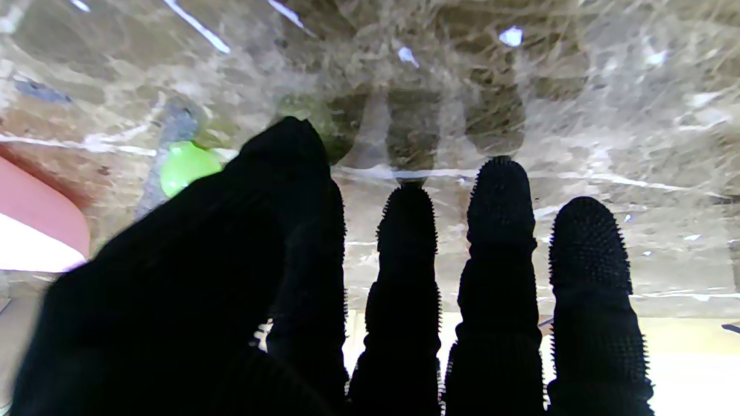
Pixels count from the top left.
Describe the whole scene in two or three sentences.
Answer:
A black, multi-fingered gripper with small raised bumps on its fingers fills the lower part of the view. Behind it is a glossy brown and grey surface with pale marble-like veins and reflections. A bright green rounded object sits to the left of the fingers, and part of a pink and white object shows at the left edge.
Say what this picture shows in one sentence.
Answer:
Black gripper fingers with bumpy, textured tips reach over a shiny, marble-patterned surface, near a small bright green object and a pink object at the left edge.
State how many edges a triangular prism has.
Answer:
Nine edges
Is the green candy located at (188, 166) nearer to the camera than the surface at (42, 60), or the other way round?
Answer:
surface at (42, 60)
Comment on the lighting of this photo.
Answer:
Dark gripper, overexposed bottom, glossy reflections
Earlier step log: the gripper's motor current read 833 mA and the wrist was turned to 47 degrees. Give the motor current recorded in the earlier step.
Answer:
The motor current recorded was 833 mA.
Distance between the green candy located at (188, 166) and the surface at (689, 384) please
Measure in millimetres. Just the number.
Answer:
418
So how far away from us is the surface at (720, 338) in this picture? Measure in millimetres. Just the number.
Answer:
349
